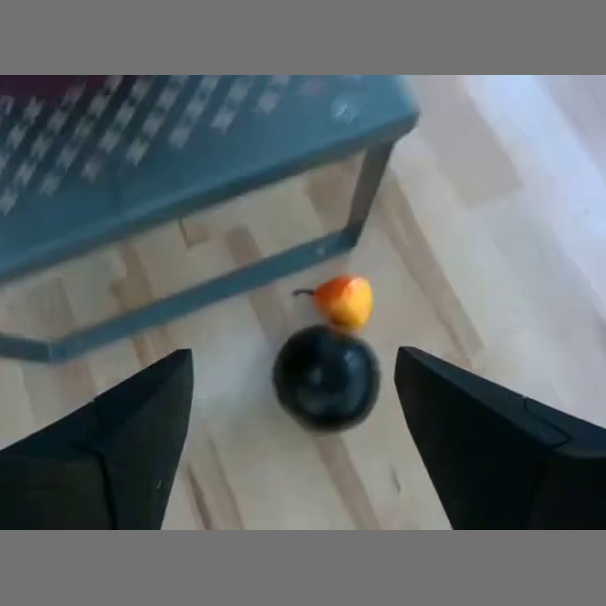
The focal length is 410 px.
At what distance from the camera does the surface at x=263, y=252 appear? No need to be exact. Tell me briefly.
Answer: Its depth is about 27cm.
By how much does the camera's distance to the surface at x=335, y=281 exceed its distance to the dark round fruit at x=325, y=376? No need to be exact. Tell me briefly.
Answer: 4cm behind.
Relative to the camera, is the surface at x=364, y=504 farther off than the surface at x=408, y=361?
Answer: yes
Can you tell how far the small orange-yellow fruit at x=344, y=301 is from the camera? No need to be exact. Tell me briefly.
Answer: About 23cm.
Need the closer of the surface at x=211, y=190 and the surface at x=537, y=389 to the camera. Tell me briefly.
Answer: The surface at x=211, y=190 is the nearer one.
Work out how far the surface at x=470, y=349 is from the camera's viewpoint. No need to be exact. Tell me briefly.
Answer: It's roughly 26cm from the lens.
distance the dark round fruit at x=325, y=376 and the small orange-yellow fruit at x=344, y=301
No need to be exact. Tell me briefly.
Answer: About 5cm apart.
